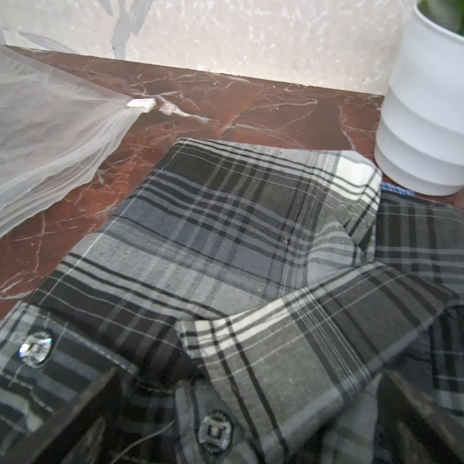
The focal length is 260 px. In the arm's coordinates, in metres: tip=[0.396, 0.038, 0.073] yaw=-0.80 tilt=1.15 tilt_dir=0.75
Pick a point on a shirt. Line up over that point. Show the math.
Shirt: pixel (246, 241)
Going straight down, the gripper lands at: (250, 388)
Gap right in the picture ≈ -0.003 m
Gap up in the picture ≈ 0.076 m
Picture right, in the arm's axes = (cos(yaw), sin(yaw)) = (cos(-0.80), sin(-0.80)) = (0.697, -0.717)
Picture up, in the arm's axes = (-sin(yaw), cos(yaw)) = (0.717, 0.697)
Move = gap right × picture right + gap up × picture up = -0.003 × (0.697, -0.717) + 0.076 × (0.717, 0.697) = (0.052, 0.055) m
Target = tip + move = (0.396, 0.038) + (0.052, 0.055) = (0.448, 0.093) m
Distance to move = √(0.052² + 0.055²) = 0.076 m
Lined up before moving (within 0.02 m)? 0.076 ≥ 0.02, so no
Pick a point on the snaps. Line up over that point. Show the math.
Snaps: pixel (34, 348)
Going straight down, the gripper lands at: (250, 388)
Gap right in the picture ≈ -0.091 m
Gap up in the picture ≈ 0.013 m
Picture right, in the arm's axes = (cos(yaw), sin(yaw)) = (cos(-0.80), sin(-0.80)) = (0.697, -0.717)
Picture up, in the arm's axes = (-sin(yaw), cos(yaw)) = (0.717, 0.697)
Move = gap right × picture right + gap up × picture up = -0.091 × (0.697, -0.717) + 0.013 × (0.717, 0.697) = (-0.054, 0.074) m
Target = tip + move = (0.396, 0.038) + (-0.054, 0.074) = (0.342, 0.112) m
Distance to move = √((-0.054)² + 0.074²) = 0.092 m
Lined up before moving (within 0.02 m)? 0.092 ≥ 0.02, so no
